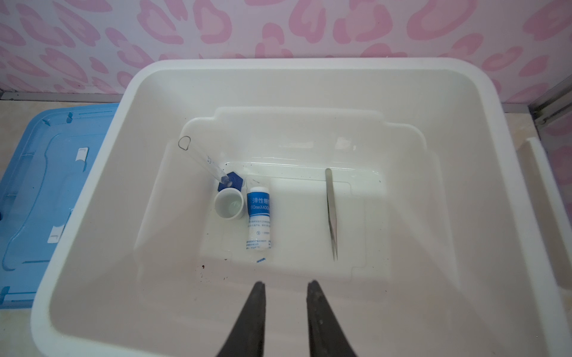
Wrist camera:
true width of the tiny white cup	1.7 inches.
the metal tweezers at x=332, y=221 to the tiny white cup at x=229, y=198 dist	6.2 inches.
